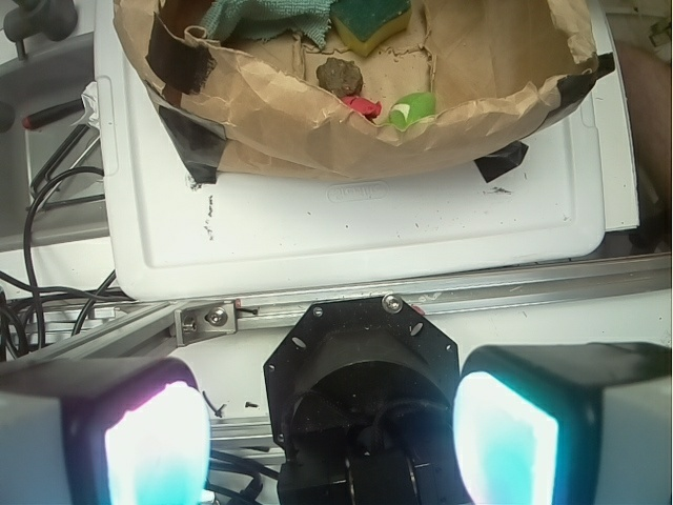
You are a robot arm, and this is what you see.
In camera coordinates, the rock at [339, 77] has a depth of ten inches.
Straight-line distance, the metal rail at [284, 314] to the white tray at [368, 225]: four inches.
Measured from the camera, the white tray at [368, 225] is eleven inches away.
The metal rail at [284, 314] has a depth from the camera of eleven inches.
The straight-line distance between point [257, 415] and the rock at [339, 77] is ten inches.
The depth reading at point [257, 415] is eleven inches.
